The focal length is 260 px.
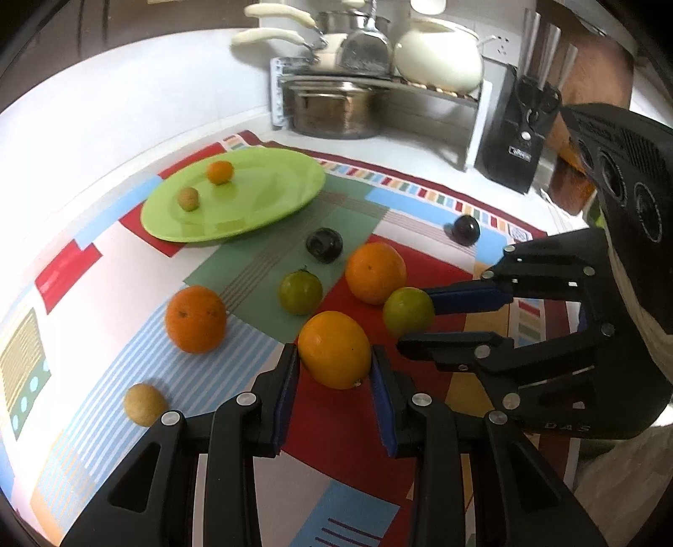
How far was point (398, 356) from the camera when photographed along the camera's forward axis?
0.151m

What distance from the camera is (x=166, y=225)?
212 millimetres

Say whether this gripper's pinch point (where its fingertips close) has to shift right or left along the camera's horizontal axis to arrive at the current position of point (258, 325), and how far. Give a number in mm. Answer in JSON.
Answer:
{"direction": "left", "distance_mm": 49}

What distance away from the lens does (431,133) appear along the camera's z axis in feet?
1.646

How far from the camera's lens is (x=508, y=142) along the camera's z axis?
30.2 cm

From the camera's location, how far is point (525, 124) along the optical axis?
0.255 meters

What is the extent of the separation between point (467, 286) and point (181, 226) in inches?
9.54

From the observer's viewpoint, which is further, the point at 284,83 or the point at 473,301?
the point at 284,83

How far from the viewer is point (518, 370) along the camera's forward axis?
0.253ft

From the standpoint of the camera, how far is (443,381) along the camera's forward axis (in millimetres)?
139

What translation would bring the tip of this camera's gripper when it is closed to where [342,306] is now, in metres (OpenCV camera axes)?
(0.006, -0.021, 0.045)

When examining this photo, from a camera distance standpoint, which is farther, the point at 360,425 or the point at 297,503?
the point at 360,425

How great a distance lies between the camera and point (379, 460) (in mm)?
110

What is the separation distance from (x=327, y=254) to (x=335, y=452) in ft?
0.440

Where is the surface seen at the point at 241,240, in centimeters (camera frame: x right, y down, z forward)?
(-8.2, -4.1, 21.9)

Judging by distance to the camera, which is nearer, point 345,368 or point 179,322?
point 345,368

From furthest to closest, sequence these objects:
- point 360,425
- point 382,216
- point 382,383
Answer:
1. point 382,216
2. point 360,425
3. point 382,383

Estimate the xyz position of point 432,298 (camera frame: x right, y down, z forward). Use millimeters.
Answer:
(56, 8, 139)

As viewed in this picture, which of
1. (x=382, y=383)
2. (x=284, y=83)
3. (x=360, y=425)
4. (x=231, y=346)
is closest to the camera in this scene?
(x=382, y=383)

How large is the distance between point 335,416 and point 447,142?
608 mm

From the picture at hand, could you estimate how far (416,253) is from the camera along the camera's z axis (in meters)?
0.216

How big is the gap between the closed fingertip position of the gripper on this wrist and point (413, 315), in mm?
46

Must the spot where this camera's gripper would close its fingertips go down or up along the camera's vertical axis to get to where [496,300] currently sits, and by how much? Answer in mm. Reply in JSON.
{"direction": "up", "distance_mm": 27}

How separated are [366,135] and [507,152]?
0.261 m

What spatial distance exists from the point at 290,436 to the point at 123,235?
11.34 inches

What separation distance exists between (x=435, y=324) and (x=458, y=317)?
0.021 m

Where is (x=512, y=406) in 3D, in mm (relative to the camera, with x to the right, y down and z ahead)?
(65, 43, 69)
